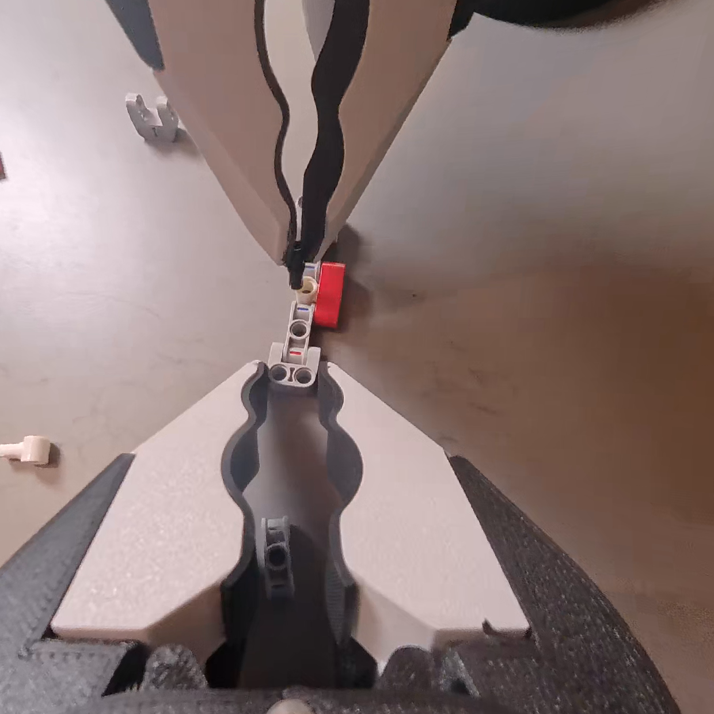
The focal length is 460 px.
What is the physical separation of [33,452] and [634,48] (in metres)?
0.275

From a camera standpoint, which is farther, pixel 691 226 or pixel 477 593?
pixel 691 226

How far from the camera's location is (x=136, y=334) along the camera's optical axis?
6.14 inches

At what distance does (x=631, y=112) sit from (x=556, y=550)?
0.638 feet

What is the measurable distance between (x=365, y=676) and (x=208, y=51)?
153 millimetres

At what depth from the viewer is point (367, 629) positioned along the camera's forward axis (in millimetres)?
67

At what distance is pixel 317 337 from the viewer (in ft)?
0.530

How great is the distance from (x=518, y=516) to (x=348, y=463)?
34 millimetres

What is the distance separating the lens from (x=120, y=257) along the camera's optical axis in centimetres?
16.7

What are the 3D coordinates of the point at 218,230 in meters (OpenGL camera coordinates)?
(-0.054, 0.046, -0.175)

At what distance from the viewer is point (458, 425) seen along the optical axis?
154mm

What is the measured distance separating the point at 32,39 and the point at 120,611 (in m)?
0.252

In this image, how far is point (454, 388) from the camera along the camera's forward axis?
159 millimetres

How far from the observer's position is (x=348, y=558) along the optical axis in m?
0.071

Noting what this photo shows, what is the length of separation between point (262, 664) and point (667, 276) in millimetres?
185

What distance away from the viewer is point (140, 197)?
6.98 inches

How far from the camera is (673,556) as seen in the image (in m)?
0.145

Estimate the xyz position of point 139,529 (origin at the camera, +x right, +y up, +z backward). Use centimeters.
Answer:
(-3.7, -2.9, -7.1)

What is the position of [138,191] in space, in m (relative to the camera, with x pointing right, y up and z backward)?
(-0.086, 0.063, -0.178)
